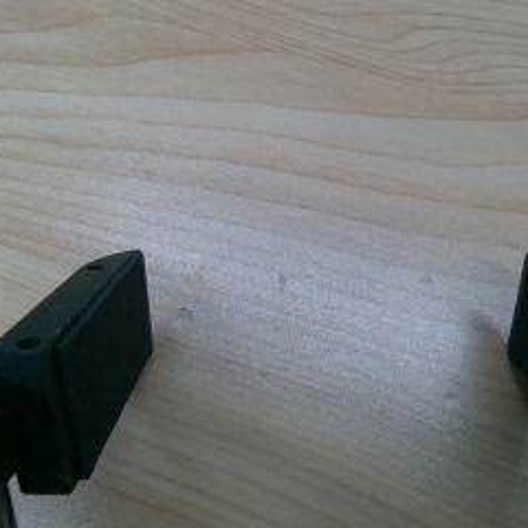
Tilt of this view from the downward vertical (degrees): 28 deg
